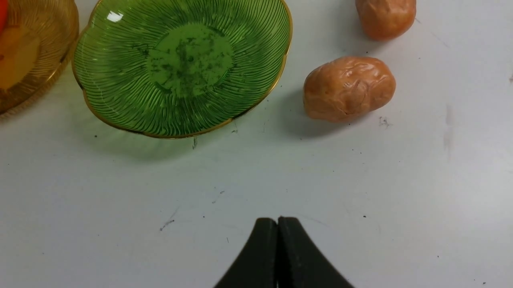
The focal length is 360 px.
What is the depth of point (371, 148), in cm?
38.7
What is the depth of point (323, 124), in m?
0.403
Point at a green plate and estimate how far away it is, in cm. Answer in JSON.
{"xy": [178, 60], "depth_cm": 45.0}
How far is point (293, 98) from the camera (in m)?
0.419
